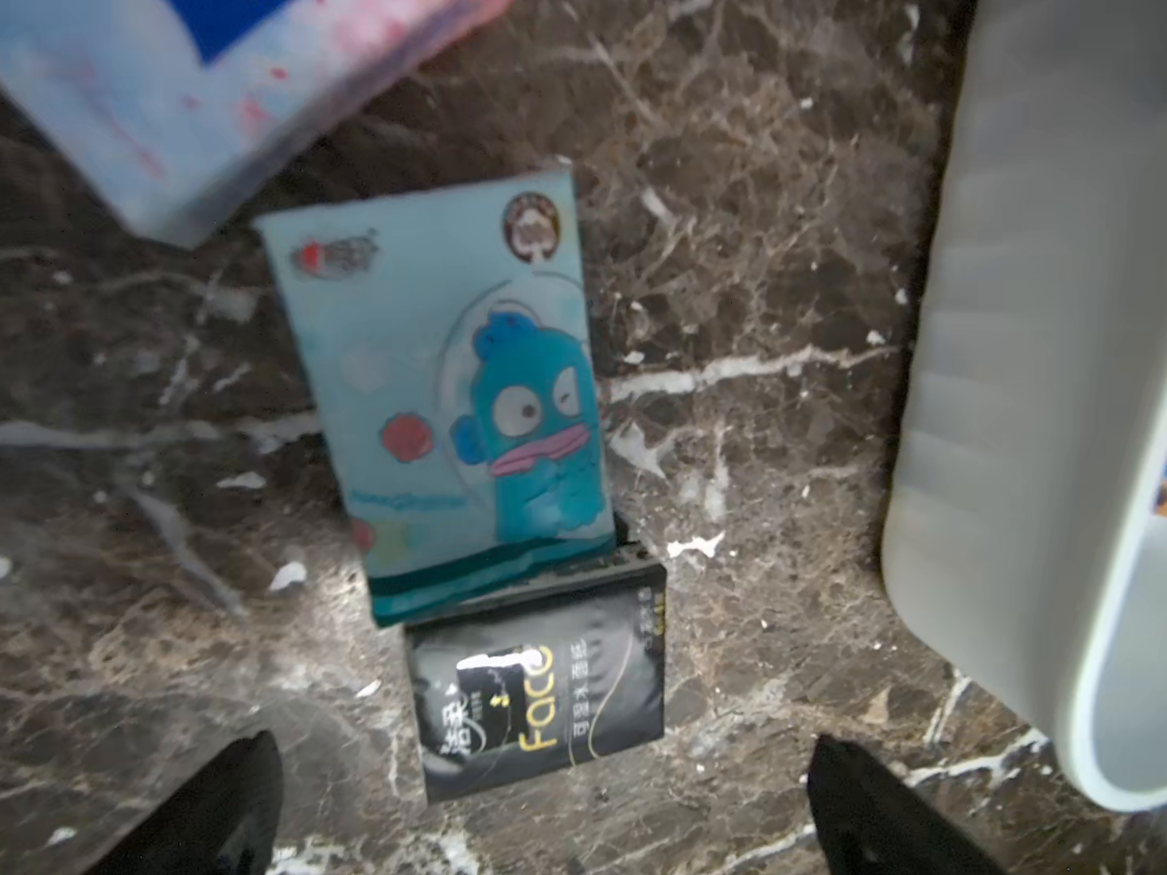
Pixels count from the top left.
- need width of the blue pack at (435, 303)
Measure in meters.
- 0.049 m
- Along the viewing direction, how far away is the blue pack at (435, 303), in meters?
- 0.090 m
